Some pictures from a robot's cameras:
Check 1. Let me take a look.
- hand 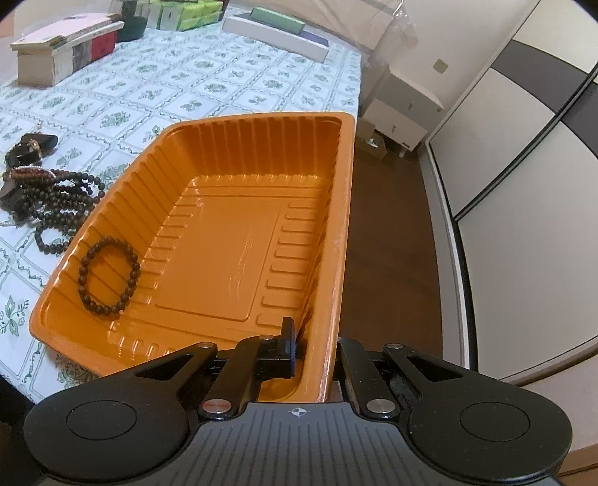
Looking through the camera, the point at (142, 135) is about 32cm away.
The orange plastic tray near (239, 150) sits 28cm from the camera.
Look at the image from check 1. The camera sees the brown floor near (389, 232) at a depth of 128cm.
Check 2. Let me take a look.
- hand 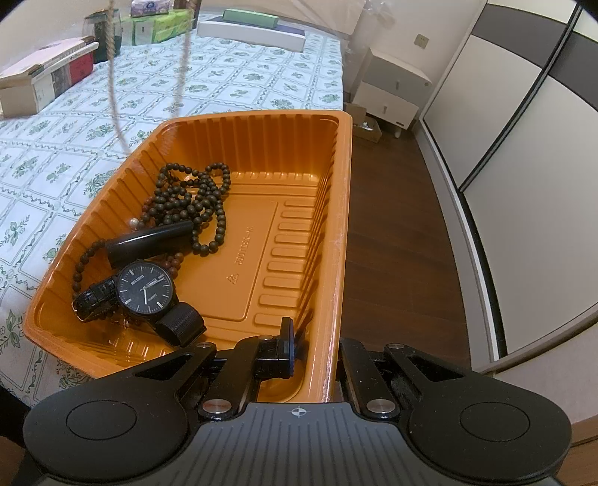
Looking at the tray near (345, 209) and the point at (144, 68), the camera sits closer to the tray near (345, 209).
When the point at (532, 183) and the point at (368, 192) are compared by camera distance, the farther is the point at (368, 192).
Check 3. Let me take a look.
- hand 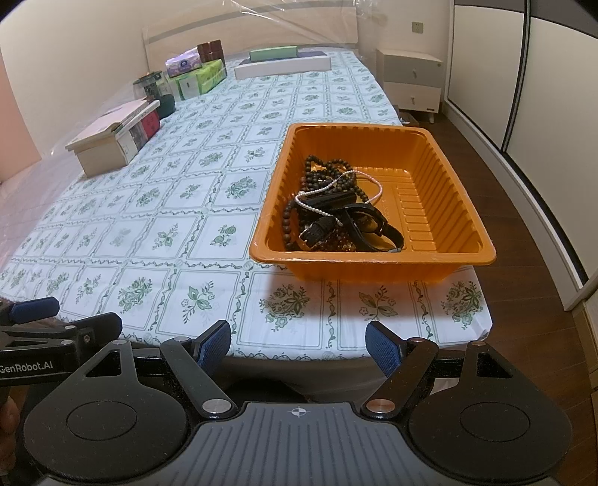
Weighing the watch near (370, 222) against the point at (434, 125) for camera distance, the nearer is the watch near (370, 222).
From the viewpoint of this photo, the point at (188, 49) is 153cm away.
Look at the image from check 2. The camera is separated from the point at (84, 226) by 16cm.
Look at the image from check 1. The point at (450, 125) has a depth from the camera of 159cm.
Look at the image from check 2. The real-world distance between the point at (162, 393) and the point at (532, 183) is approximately 123cm.
